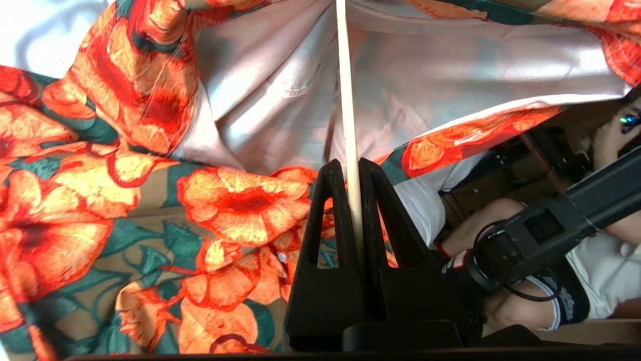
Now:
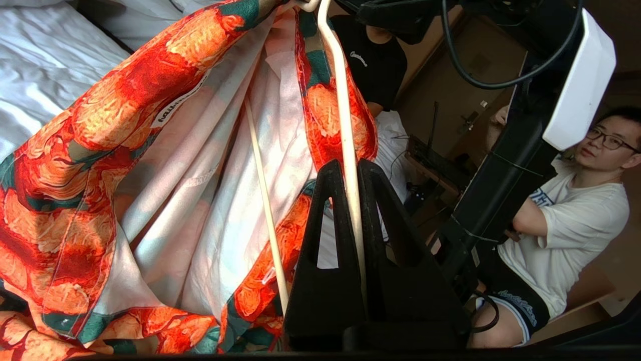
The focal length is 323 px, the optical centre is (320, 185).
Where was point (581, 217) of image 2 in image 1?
out of view
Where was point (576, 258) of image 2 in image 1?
out of view
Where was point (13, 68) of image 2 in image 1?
out of view
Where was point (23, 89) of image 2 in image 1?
out of view
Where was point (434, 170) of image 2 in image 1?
[535, 136]
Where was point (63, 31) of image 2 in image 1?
out of view
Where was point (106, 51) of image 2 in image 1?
out of view
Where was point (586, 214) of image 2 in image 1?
out of view
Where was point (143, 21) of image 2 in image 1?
out of view
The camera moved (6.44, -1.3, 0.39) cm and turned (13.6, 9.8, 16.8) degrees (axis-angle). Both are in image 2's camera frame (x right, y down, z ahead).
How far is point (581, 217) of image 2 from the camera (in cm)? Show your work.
Same point in image 1: out of view, so can't triangulate
Estimated depth ≈ 90.2 cm
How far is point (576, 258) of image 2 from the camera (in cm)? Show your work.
Same point in image 1: out of view, so can't triangulate
Estimated depth ≈ 95.6 cm
